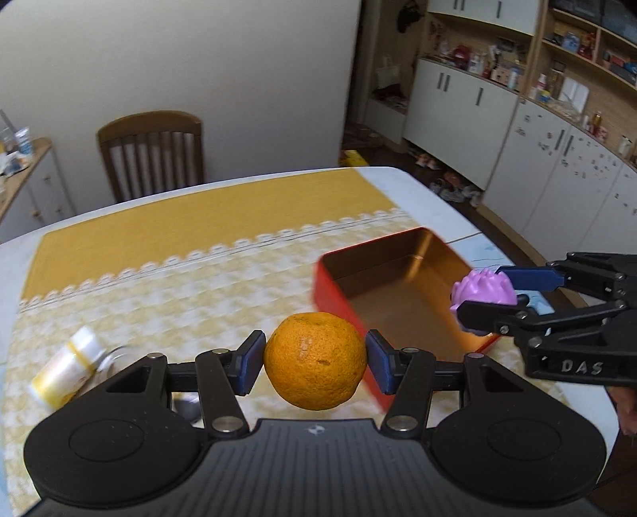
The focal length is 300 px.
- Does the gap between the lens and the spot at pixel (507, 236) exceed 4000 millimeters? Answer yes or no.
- no
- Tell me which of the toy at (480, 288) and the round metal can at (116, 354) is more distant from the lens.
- the round metal can
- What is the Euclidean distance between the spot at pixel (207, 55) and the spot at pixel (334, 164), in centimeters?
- 83.3 centimeters
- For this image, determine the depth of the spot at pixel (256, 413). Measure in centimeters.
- 26.0 centimeters
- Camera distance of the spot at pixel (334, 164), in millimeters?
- 1461 millimeters
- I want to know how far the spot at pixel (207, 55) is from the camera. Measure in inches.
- 33.0 inches
